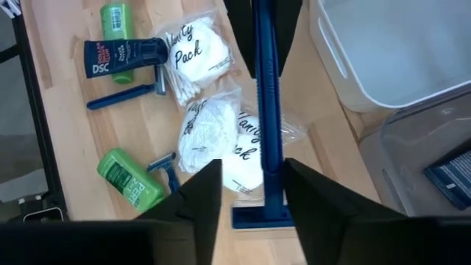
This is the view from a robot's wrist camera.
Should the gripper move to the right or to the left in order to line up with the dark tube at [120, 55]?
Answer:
Left
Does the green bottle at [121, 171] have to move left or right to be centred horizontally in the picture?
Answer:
Right
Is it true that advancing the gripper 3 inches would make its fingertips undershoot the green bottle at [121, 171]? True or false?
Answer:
True
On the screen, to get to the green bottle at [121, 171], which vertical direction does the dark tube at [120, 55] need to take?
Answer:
Down
